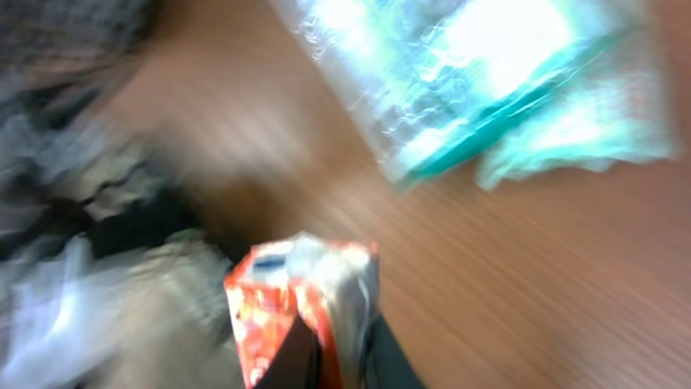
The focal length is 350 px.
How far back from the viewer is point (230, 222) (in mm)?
394

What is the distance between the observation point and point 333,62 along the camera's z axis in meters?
0.308

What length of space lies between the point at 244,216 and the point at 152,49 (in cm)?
22.5

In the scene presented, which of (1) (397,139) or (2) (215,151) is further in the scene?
(2) (215,151)

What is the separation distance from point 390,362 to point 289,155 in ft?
0.967

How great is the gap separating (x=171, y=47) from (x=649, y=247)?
0.472 meters

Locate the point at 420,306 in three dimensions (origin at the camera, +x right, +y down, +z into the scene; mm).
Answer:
(69, 100, 309)

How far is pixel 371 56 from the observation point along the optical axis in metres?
0.258

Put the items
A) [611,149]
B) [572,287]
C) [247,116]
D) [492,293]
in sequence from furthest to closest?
1. [247,116]
2. [492,293]
3. [572,287]
4. [611,149]

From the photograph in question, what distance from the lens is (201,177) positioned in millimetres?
403

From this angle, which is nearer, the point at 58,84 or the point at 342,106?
the point at 342,106

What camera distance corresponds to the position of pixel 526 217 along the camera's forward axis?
260 mm

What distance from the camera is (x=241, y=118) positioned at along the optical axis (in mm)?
363

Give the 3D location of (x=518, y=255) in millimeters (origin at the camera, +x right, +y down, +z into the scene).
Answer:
(135, 48, 267)

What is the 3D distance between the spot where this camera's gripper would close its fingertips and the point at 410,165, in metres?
0.178

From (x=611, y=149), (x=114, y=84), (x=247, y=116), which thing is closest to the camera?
(x=611, y=149)

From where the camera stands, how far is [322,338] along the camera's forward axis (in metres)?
0.074

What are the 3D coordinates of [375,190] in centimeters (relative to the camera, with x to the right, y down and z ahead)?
(2.9, -0.2, 31.0)

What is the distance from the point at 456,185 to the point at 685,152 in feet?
0.455

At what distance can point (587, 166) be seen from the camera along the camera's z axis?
0.238 metres

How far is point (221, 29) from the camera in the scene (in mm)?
355

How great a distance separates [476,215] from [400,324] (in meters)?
0.125

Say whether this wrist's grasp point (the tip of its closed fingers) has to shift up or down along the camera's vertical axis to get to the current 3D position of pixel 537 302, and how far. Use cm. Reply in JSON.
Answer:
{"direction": "down", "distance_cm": 4.8}

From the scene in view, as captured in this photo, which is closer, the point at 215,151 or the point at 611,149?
the point at 611,149

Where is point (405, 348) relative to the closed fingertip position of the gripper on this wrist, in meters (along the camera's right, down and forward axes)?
(0.058, 0.108, 0.228)

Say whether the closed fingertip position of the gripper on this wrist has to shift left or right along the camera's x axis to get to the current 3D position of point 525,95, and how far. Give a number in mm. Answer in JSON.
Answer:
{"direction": "right", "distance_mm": 113}

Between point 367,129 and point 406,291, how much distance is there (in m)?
0.147
